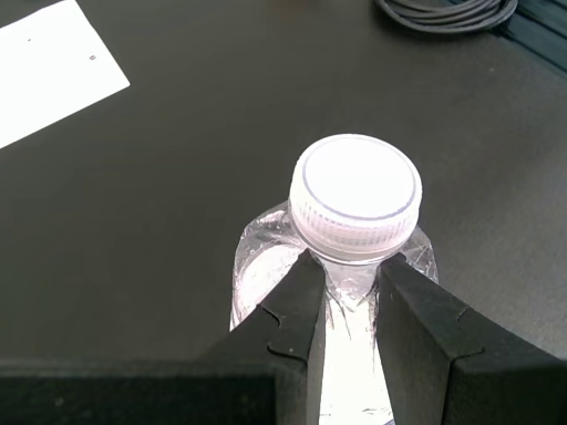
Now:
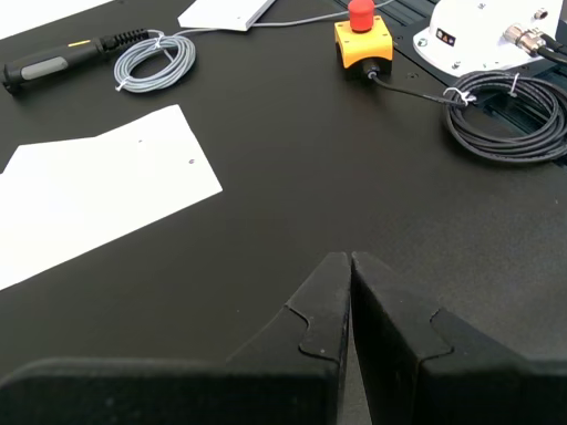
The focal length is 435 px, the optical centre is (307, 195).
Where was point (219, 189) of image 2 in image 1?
[127, 84]
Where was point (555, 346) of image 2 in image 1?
[492, 209]
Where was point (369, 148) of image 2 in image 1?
[293, 31]
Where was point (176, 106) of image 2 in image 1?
[71, 1]
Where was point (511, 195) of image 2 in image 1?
[445, 67]
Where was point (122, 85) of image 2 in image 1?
out of view
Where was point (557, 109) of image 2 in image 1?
out of view
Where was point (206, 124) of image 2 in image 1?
[108, 18]
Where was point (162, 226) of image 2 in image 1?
[60, 128]
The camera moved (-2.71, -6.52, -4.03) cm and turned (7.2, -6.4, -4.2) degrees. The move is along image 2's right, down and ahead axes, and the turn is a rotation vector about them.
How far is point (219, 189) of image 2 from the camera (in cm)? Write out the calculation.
Match in image 1: (127, 84)
Lens distortion: small
Without the rotation = (127, 84) rotated by (-7.2, 6.4, 4.2) degrees = (191, 133)
Disparity in y = 133 - 189 = -56 px
Pixels from centre = 133 - 195 = -62 px
Depth = (focal length × move down - pixels from centre × move ahead) / disparity = (435 × (-6.52) - (-62) × (-4.03)) / (-56) = (-2836.2 - 249.86) / (-56) = -3086.06 / (-56) = 55.1 cm
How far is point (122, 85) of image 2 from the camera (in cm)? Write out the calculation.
Match in image 1: out of view, so can't triangulate
Estimated depth ≈ 70.4 cm
